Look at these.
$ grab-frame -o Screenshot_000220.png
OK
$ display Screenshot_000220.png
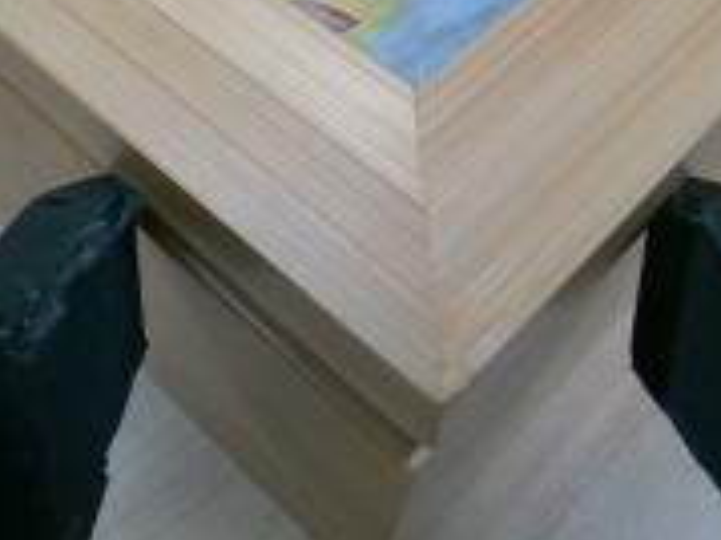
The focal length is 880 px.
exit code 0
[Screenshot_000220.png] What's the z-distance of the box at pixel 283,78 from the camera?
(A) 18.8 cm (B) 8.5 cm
B
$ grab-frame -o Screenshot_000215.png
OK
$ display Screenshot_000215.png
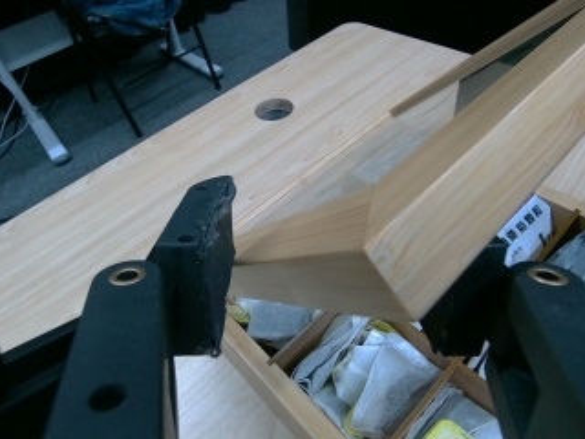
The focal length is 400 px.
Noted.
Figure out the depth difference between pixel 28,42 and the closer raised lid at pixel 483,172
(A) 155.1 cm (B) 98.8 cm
A
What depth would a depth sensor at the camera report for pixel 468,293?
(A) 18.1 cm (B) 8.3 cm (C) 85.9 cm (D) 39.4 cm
B
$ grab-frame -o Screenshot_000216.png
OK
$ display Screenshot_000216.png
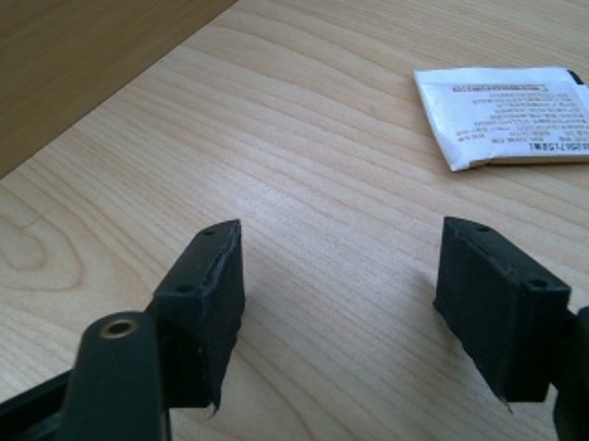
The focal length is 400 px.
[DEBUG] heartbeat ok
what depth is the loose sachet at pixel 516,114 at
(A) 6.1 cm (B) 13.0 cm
B
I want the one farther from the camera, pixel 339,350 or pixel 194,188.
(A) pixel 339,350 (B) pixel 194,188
B
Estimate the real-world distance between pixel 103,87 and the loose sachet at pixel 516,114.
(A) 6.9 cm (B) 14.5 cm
B
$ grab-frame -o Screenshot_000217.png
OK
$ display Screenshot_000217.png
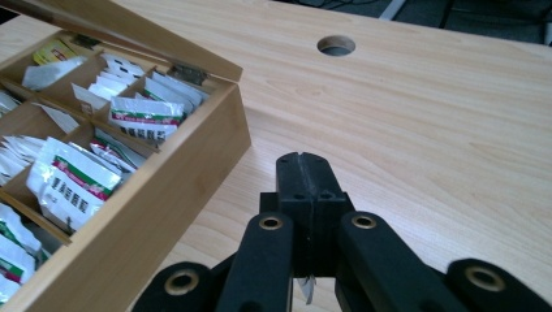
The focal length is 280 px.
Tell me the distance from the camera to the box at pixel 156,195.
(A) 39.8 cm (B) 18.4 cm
B
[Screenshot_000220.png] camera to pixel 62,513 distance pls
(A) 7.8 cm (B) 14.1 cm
A
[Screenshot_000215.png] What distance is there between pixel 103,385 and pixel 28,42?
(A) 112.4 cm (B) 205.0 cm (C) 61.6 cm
B
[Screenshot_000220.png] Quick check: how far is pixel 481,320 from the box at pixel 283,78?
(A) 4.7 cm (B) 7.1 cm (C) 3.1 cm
C
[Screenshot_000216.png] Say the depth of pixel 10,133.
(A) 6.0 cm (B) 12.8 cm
B
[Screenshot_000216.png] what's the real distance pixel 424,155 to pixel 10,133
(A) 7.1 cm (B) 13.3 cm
B
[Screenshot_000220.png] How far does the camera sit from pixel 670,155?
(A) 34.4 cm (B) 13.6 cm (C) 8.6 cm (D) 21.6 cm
C
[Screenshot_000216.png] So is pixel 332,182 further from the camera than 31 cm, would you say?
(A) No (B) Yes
A
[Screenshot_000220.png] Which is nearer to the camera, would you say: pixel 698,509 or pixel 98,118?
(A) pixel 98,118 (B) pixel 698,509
A
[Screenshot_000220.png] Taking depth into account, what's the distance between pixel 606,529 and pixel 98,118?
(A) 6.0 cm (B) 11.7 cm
B
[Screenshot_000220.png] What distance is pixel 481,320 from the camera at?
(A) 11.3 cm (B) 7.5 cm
B
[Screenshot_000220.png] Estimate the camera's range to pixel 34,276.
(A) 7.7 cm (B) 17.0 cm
A
